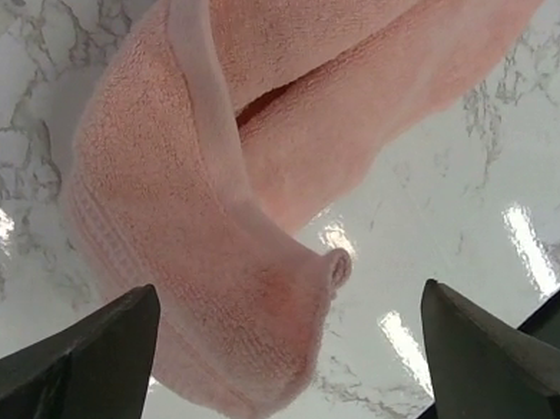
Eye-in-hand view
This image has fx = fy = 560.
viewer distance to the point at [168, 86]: 21cm
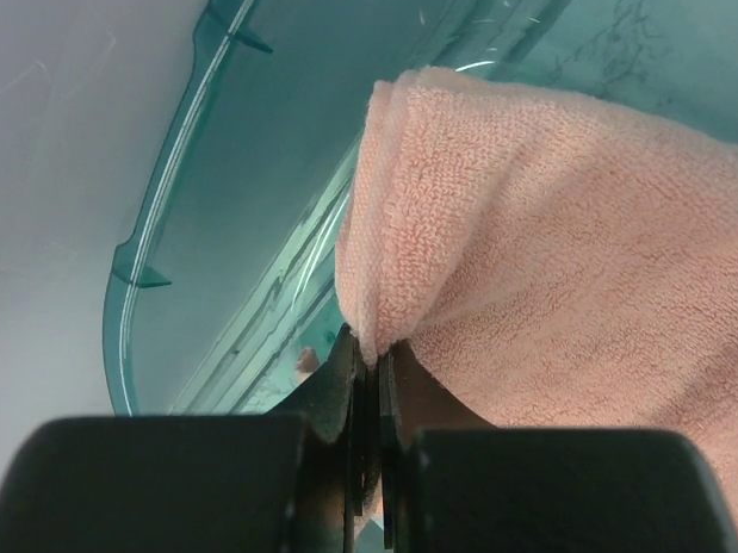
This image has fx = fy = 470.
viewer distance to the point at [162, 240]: 18cm
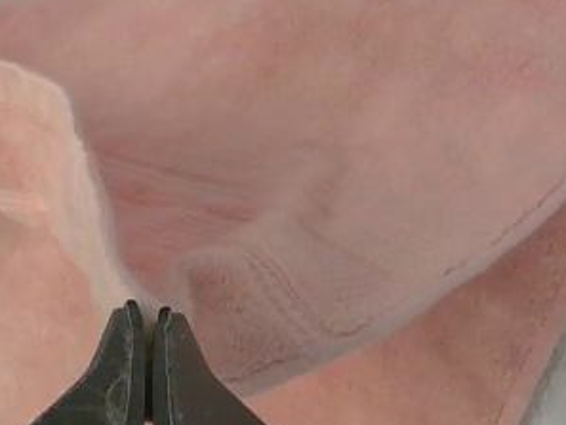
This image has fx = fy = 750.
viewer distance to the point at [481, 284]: 30cm
